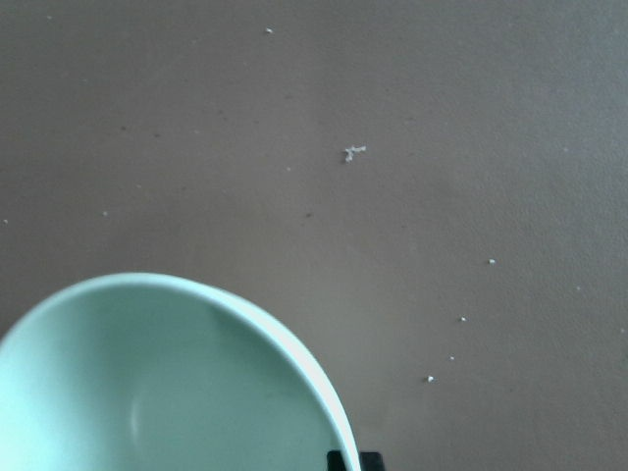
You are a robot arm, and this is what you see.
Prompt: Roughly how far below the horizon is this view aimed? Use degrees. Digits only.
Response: 78

